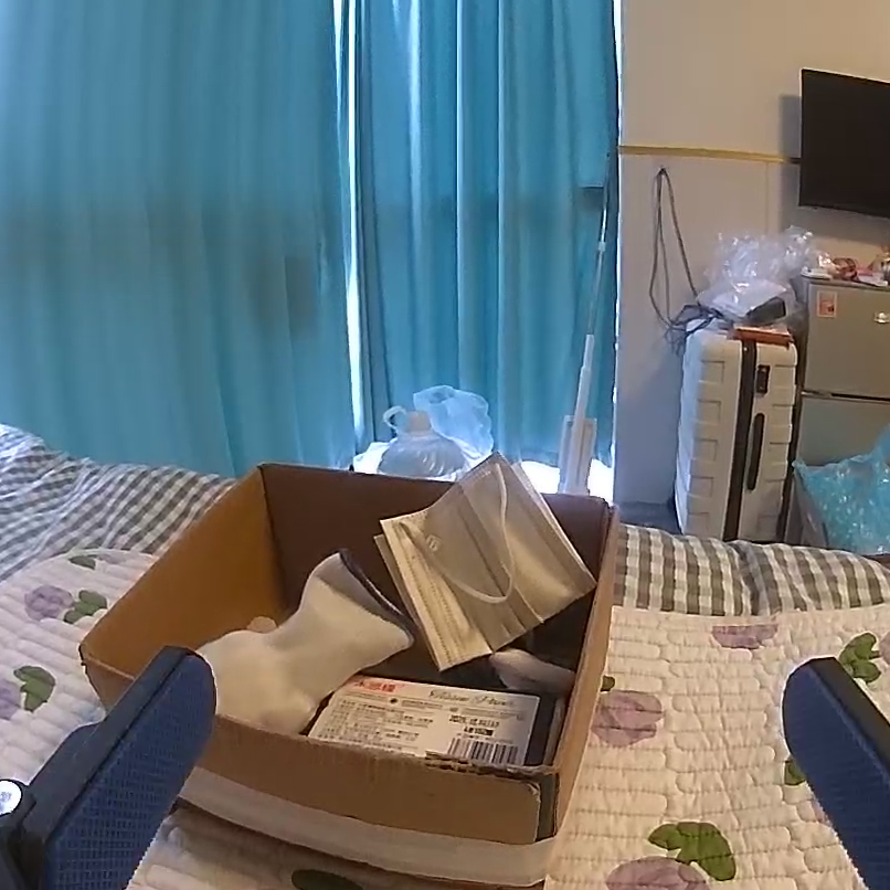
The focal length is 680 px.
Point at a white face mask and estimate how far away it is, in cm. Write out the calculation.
Pixel: (483, 565)
Opposite edges: (441, 497), (522, 634)
Apparent size = √((522 − 441)² + (634 − 497)²) = 159 px
Actual size ≈ 8.3 cm
Distance from the camera = focal length × actual size ÷ apparent size = 680 × 8.3 ÷ 159 = 35.5 cm
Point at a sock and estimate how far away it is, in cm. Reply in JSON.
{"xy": [341, 631], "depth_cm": 30.6}
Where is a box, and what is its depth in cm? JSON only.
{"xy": [470, 825], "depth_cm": 23.1}
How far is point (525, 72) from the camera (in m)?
1.959
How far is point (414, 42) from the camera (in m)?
1.985
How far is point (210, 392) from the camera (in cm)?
159.7
